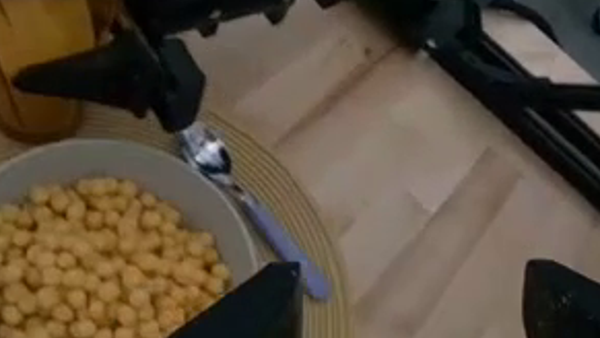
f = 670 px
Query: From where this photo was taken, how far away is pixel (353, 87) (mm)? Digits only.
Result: 631
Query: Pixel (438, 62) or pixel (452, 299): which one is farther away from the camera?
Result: pixel (438, 62)
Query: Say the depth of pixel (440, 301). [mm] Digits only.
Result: 539
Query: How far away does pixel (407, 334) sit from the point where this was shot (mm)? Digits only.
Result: 512
